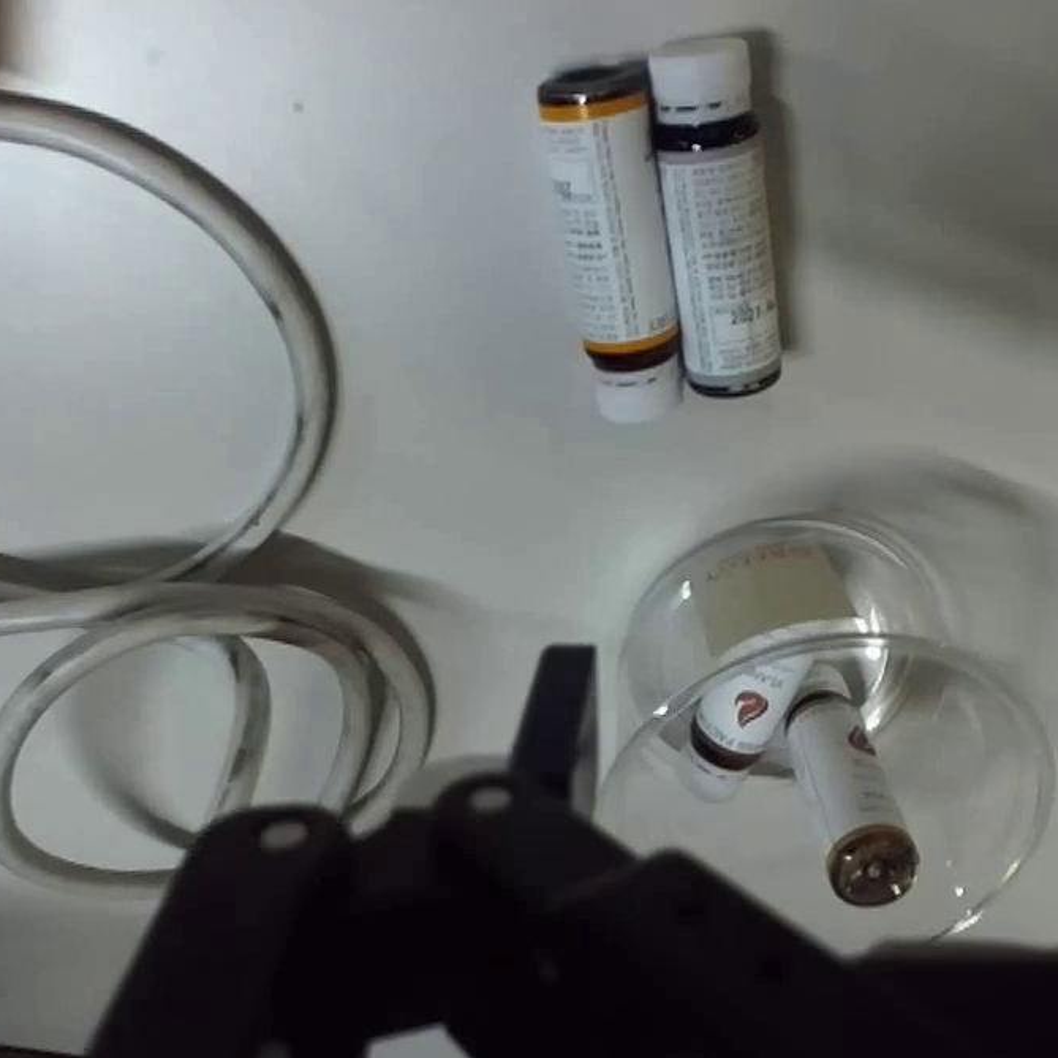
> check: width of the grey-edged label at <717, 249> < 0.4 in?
No
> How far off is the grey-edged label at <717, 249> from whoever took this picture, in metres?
~0.26 m
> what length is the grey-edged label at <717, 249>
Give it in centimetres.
~5 cm
